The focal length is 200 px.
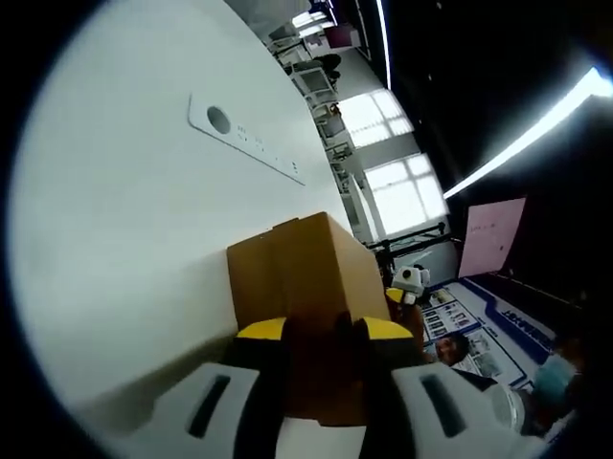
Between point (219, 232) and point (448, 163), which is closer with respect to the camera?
point (219, 232)

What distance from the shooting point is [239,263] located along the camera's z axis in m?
0.143

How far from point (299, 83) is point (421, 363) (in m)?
2.915

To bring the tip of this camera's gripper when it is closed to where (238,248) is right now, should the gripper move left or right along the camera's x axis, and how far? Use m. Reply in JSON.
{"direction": "left", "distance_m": 0.061}

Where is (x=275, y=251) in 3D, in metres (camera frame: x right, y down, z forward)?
(-0.030, 0.014, 0.130)

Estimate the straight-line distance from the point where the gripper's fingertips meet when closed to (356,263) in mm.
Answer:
48

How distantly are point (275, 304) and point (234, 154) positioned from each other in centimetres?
17.2

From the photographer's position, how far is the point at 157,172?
0.104 meters

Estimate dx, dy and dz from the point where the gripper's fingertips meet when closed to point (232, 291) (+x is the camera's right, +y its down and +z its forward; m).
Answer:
(-0.067, -0.003, 0.019)

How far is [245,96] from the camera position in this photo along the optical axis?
0.858 feet

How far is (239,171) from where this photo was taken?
0.207m

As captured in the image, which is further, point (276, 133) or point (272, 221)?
point (276, 133)

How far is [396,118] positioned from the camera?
472.5cm

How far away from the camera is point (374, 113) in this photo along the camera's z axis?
485.6cm

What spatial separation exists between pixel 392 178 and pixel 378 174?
1.205 ft

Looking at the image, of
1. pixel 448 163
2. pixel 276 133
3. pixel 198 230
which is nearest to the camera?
pixel 198 230

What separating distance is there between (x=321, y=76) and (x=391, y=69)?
3.193 m

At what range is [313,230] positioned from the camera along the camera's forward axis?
0.406 feet

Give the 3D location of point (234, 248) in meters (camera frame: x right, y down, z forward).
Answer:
(-0.069, 0.013, 0.150)

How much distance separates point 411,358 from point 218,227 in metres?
0.164

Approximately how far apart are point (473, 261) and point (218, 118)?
1270 mm

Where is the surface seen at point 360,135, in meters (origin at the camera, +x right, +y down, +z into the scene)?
(1.092, -2.615, 4.989)

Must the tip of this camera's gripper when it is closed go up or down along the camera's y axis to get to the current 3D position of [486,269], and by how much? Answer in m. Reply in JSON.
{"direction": "down", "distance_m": 0.188}

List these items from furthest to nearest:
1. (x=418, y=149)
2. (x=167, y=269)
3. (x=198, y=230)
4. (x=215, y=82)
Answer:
(x=418, y=149) > (x=215, y=82) > (x=198, y=230) > (x=167, y=269)

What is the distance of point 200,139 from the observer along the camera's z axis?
154 mm

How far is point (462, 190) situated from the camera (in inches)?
129.10

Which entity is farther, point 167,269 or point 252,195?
point 252,195
